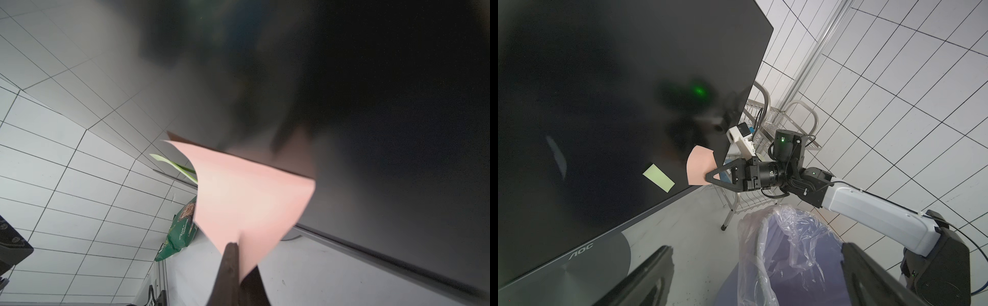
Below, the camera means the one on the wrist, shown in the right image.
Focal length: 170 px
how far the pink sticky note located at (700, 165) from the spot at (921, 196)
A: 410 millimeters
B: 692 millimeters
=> B
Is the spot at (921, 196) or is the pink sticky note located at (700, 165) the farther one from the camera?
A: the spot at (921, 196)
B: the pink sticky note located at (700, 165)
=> A
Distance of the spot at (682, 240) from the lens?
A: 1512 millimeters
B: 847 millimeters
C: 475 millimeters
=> C
